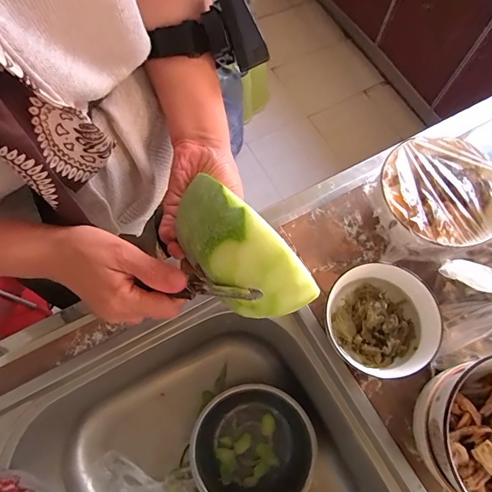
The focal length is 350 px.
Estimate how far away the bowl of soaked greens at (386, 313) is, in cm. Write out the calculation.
Edge pixels: (325, 321), (442, 321)
Physical size ≈ 13.4 cm
Size in pixels = 442 - 325 = 117 px
Distance = focal length · physical size / size in pixels = 350 · 13.4 / 117 = 40.1 cm
